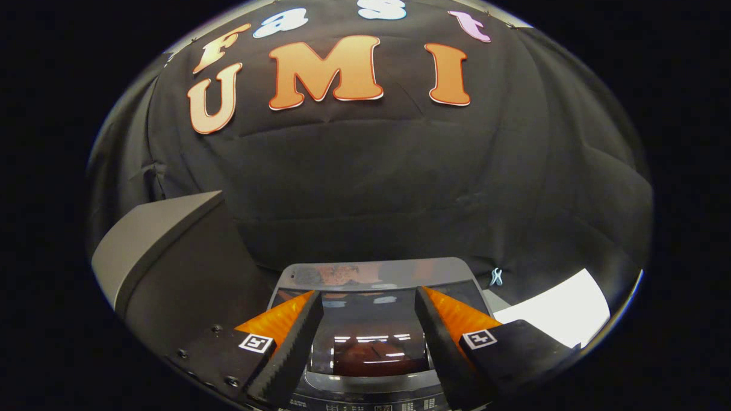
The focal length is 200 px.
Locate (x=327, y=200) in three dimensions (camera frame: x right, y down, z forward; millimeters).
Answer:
(-134, -20, 693)

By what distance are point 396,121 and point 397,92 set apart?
117mm

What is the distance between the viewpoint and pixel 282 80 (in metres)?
0.495

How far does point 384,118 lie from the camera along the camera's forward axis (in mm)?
573

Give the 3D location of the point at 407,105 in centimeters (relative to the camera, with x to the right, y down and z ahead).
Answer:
(13.5, -37.2, 55.1)

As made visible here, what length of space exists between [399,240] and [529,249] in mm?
780

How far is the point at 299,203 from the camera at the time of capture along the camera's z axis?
0.697 meters

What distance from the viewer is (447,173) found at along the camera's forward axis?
0.656 metres

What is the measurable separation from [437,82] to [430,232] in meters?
0.659

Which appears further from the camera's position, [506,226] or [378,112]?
[506,226]

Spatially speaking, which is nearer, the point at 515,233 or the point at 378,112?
the point at 378,112

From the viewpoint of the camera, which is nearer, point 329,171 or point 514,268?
point 329,171

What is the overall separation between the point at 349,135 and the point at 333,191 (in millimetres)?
228

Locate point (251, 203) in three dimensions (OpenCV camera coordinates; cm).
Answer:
(-45.4, -1.4, 70.0)

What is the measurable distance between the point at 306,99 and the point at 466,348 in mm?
712

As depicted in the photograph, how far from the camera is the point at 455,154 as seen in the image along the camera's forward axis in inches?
24.63

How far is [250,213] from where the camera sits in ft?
2.355

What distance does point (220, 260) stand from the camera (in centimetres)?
23.5

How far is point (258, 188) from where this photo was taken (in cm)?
67.3

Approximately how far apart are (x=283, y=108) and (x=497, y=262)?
1.299 m

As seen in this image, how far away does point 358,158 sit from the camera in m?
0.631
